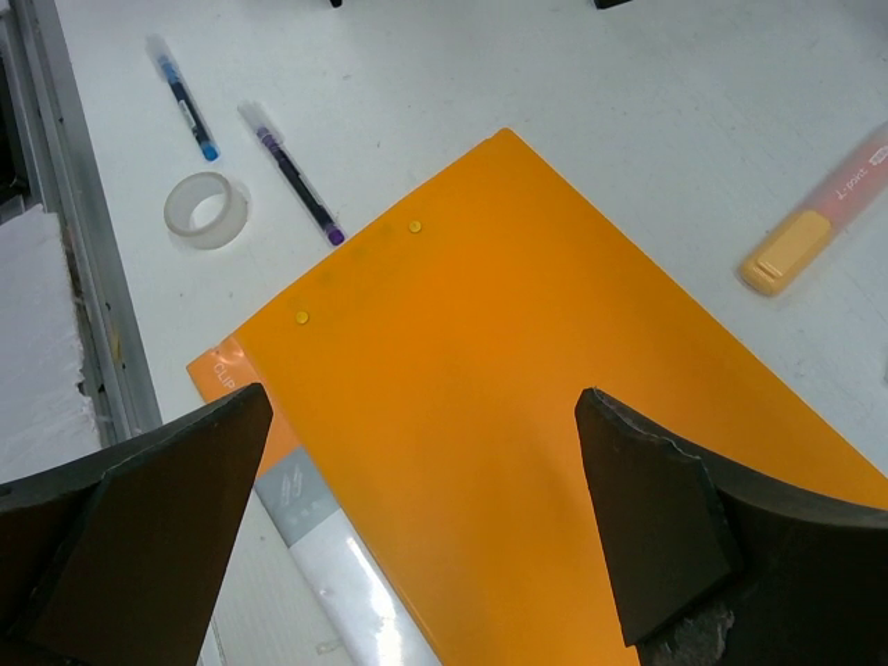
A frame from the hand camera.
**If the gripper is at the image centre, which way, right or left, must it move in the image to reach the marker at (x=269, y=138)?**
Left

**If the marker at (x=269, y=138) were mistakenly moved to exactly where the orange highlighter at (x=858, y=181) is, would it shift to the left or right?**
Right

**After a horizontal flip of this frame, like a selfie preview, where would the orange highlighter at (x=858, y=181) appear: left or right?**
Left

